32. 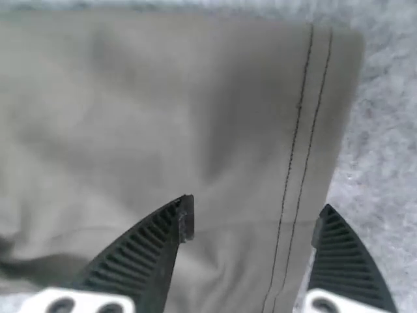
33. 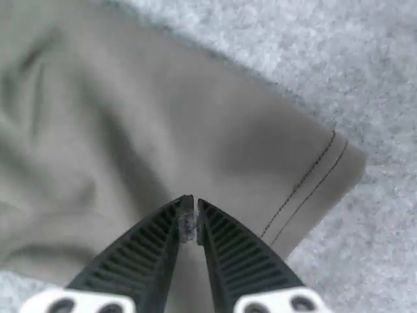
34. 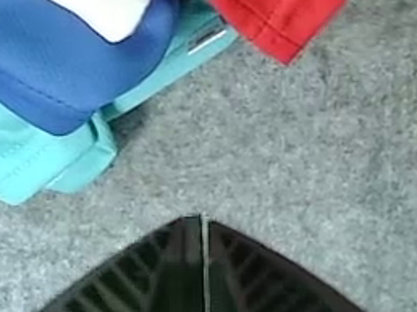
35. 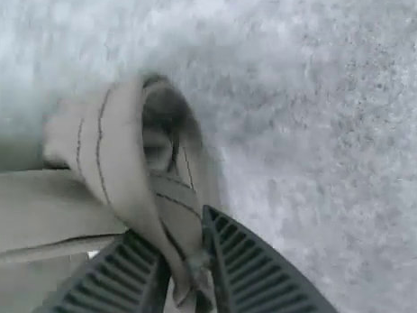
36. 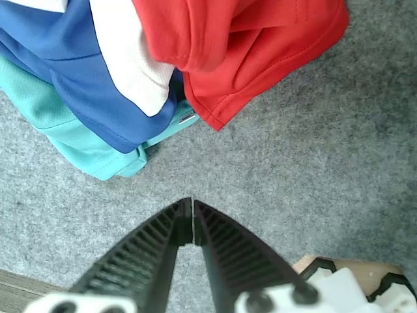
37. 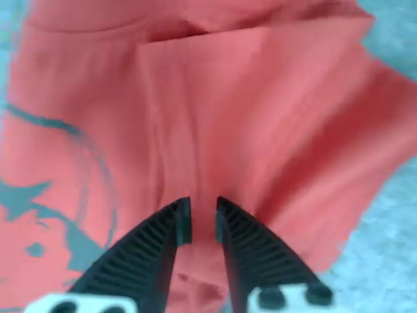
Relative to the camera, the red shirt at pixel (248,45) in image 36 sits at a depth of 18.0 centimetres.
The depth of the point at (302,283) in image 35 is 9.5 centimetres.
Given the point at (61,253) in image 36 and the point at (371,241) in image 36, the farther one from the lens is the point at (61,253) in image 36.
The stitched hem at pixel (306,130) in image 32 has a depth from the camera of 13.2 centimetres.
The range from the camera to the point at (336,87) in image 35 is 20.4 centimetres.
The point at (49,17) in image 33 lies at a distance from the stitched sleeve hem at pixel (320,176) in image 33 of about 14.2 centimetres.
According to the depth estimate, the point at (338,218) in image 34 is 24.2 centimetres from the camera.
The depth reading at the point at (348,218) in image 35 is 20.3 centimetres.
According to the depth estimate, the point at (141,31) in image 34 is 19.3 centimetres from the camera.
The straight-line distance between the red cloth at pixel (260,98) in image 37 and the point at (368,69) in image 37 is 4.7 centimetres.
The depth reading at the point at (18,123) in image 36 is 27.5 centimetres.
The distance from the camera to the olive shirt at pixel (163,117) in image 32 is 13.2 centimetres.
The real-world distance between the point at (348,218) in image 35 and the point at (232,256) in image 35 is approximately 11.4 centimetres.
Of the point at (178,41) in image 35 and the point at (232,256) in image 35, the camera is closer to the point at (232,256) in image 35.
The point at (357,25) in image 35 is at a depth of 20.5 centimetres.
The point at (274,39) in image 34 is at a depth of 22.1 centimetres.
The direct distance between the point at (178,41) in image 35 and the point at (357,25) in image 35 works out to 9.2 centimetres.
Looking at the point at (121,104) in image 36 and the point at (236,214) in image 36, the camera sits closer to the point at (121,104) in image 36.
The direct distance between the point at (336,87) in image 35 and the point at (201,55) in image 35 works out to 7.1 centimetres.
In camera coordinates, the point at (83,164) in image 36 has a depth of 24.2 centimetres.
